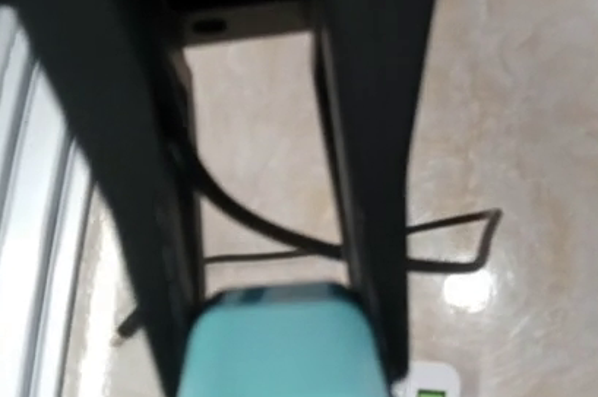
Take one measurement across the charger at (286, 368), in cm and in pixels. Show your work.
Real size ≈ 2.5 cm
Edge pixels: (183, 368), (380, 368)
Apparent size = 380 - 183 = 197 px
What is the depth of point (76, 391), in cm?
33.1
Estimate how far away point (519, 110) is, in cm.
38.3
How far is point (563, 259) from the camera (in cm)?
35.9
